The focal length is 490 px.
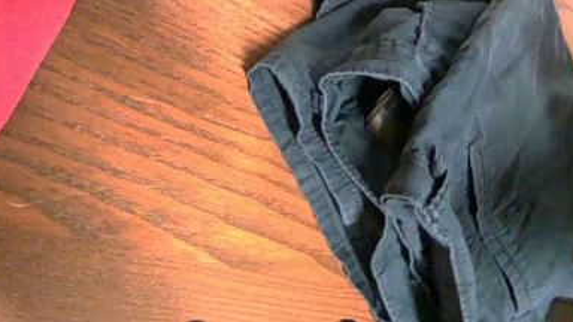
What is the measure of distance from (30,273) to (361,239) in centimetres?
17.6

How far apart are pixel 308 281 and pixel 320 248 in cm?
2.0

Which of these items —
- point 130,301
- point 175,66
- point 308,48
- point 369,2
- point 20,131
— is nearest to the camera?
point 20,131

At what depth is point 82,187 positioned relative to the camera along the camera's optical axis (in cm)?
21.1

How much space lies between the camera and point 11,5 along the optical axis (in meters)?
0.188

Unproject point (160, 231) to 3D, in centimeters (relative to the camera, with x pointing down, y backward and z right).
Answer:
(3.4, -23.0, -6.1)

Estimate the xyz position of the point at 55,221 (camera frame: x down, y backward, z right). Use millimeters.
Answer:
(26, -204, -99)

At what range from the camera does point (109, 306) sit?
0.214m

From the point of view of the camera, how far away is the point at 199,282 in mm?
239

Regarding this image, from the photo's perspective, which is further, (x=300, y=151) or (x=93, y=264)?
(x=300, y=151)

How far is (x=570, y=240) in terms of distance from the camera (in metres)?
0.345

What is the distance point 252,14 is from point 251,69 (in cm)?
3.2

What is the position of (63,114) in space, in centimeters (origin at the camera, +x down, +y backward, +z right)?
(-2.0, -20.9, -9.8)

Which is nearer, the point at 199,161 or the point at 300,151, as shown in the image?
the point at 199,161

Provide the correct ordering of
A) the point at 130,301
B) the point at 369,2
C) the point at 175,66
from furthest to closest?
the point at 369,2 → the point at 175,66 → the point at 130,301

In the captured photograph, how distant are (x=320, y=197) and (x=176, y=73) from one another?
10.6cm

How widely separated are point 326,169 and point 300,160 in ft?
0.051

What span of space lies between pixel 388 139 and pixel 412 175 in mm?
43

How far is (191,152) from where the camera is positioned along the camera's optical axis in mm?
242

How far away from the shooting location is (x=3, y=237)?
193mm

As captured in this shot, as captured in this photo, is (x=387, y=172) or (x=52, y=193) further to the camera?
(x=387, y=172)

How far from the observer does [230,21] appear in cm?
25.9

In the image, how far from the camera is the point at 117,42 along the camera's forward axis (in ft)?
0.735
